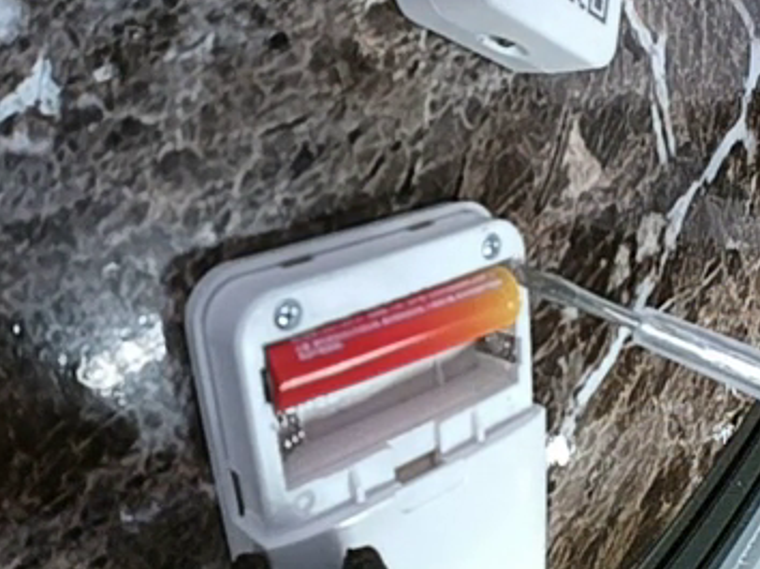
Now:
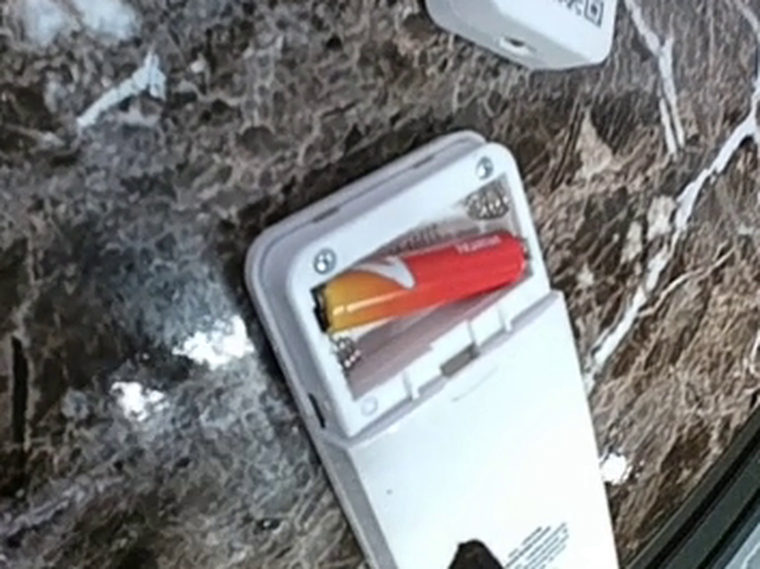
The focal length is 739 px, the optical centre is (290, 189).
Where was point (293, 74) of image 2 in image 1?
[226, 81]
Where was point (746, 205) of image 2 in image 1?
[734, 216]
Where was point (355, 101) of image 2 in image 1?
[305, 115]
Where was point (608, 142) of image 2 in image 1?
[597, 155]
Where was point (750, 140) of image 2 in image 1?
[740, 146]
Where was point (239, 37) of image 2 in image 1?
[157, 35]
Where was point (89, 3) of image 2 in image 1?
out of view
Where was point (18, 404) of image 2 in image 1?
out of view
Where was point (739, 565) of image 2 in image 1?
out of view
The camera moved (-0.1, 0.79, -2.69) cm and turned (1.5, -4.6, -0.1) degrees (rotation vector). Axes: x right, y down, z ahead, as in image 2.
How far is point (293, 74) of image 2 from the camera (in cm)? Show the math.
In image 1: (226, 81)
Lens distortion: small
Corrected for the turn = (226, 81) rotated by (-1.5, 4.6, 0.1) degrees = (286, 101)
Parallax in y = 101 - 74 = 27 px
Pixels from centre = 101 - 189 = -88 px
Depth = (focal length * move down - pixels from centre * move ahead) / parallax = (739 * 0.79 - (-88) * (-2.69)) / 27 = (583.81 - 236.72) / 27 = 347.09 / 27 = 12.9 cm
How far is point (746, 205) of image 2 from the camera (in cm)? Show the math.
In image 1: (734, 216)
Lens distortion: too large to triangulate
Estimated depth ~ 20.2 cm
